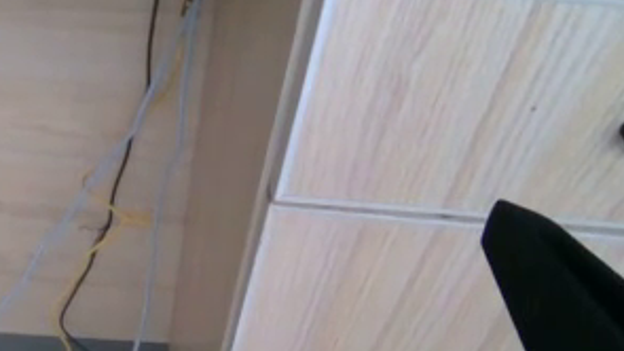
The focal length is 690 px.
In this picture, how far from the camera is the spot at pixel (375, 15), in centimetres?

26.8

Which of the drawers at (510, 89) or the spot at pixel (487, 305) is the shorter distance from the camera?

drawers at (510, 89)

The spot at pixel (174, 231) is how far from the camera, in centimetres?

108.3

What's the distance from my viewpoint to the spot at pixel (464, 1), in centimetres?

27.1

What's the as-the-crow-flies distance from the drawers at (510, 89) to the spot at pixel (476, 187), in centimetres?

5.2

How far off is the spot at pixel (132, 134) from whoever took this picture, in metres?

0.947

